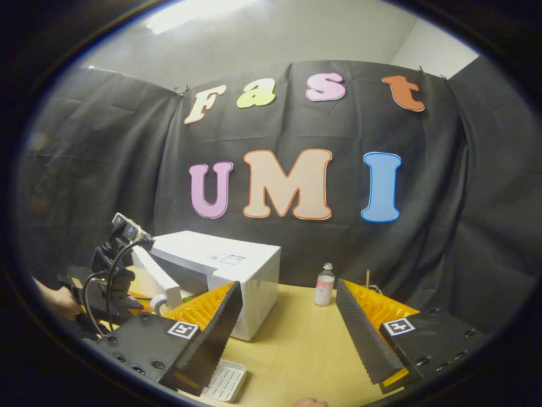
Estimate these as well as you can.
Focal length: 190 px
How far from the camera would you say pixel [154, 143] is (mm)? No need to be exact. Tell me briefly.
Approximately 987 mm.
In this image, which is closer: the small bottle at [325, 284] or the microwave at [233, 268]? Tell me briefly.
Pretty sure it's the microwave.
how far between the small bottle at [325, 284] and the microwave at [233, 268]
Give it in mm. No need to be exact. Tell me briefly.
It comes to 332 mm.
